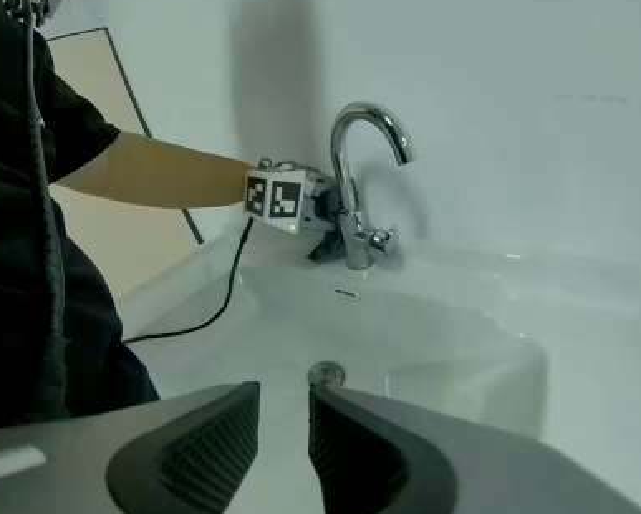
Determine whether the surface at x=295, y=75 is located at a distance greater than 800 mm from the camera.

no

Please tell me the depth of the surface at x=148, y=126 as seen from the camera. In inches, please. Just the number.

31.5

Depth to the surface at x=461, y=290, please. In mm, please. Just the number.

352

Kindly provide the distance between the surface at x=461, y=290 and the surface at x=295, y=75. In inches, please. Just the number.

18.1

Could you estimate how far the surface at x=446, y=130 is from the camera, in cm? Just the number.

31.4

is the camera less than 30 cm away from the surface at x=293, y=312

no

